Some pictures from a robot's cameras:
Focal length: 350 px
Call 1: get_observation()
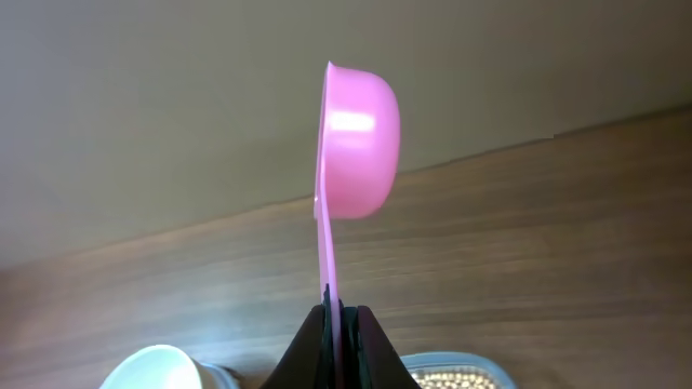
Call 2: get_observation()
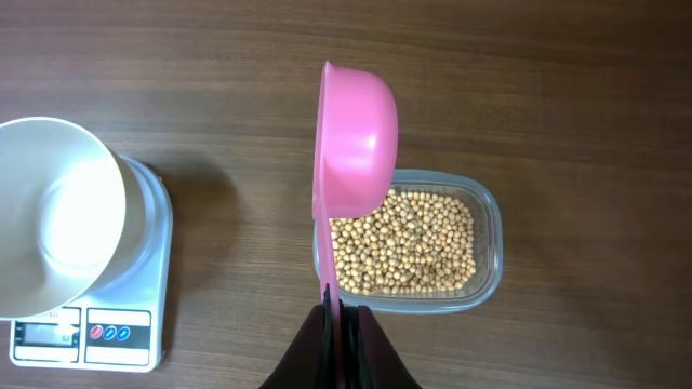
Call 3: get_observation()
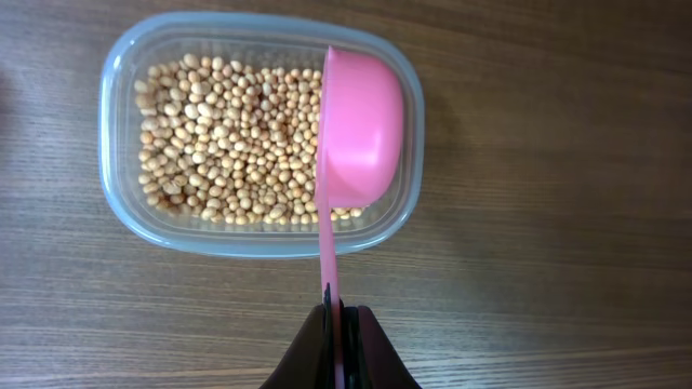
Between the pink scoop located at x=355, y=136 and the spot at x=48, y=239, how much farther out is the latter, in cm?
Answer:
10.4cm
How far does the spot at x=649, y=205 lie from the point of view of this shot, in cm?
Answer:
30.8cm
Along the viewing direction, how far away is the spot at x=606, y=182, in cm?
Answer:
29.8cm
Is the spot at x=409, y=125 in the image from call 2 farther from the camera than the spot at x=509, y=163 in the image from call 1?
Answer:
no
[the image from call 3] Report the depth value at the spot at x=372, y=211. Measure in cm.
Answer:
20.8cm
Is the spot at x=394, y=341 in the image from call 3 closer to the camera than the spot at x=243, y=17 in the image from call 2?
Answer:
yes
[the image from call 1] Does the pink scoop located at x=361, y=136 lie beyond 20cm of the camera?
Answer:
no
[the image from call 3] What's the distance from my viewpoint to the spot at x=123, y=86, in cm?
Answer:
16.4cm
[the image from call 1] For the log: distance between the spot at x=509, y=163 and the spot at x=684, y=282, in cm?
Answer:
23.0cm
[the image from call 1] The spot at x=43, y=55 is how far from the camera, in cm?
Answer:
38.6cm
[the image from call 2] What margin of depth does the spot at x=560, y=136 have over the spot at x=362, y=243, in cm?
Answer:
7.1cm
